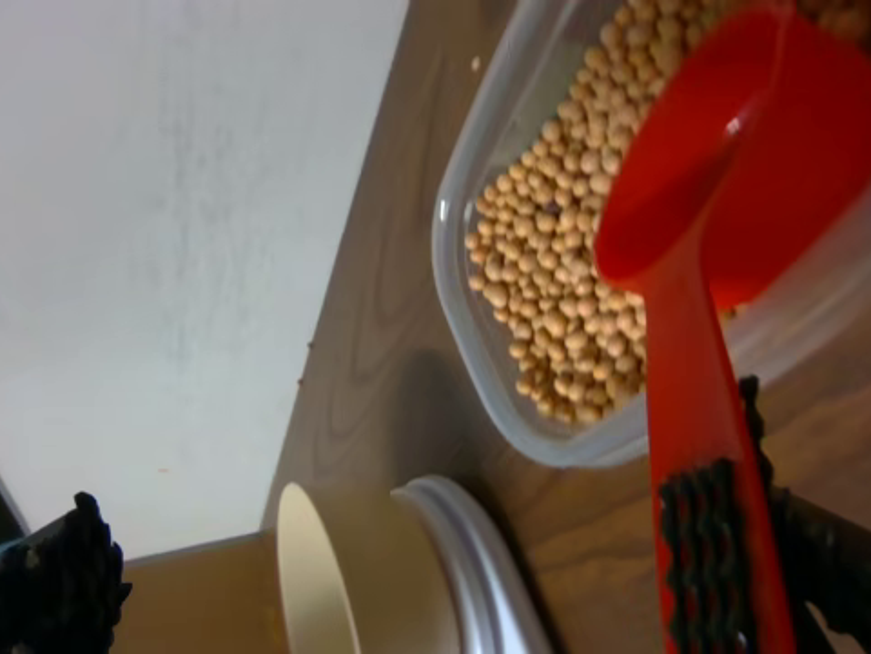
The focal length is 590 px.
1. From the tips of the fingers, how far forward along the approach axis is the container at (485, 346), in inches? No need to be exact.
Around 5 in.
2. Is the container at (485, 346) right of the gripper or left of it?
Right.
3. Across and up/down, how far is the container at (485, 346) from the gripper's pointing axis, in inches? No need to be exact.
Right 1 in / down 1 in.
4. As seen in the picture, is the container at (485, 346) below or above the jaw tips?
Above.
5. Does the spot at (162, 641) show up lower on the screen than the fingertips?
Yes.
